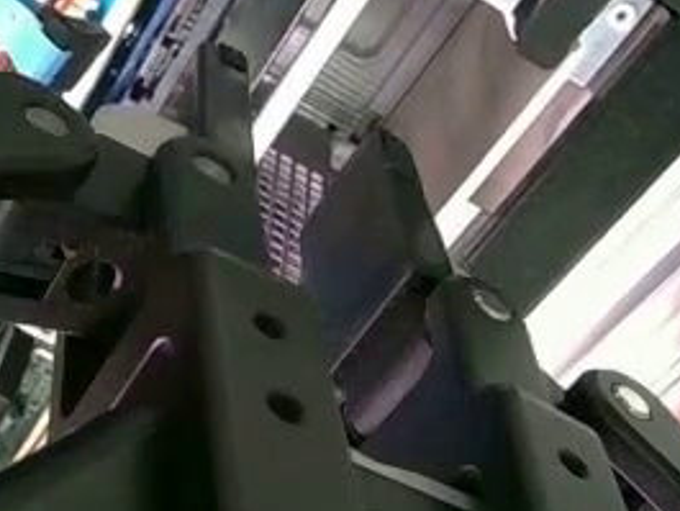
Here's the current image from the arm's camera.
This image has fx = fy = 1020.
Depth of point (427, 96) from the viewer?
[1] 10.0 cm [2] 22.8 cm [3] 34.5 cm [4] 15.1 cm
3
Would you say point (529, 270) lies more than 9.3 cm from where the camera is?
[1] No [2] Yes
2
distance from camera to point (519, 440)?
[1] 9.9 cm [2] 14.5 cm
1
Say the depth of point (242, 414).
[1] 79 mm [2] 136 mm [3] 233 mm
1
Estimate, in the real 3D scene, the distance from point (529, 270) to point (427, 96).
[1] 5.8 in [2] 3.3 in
1
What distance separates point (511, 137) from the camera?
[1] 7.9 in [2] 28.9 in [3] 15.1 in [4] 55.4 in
1
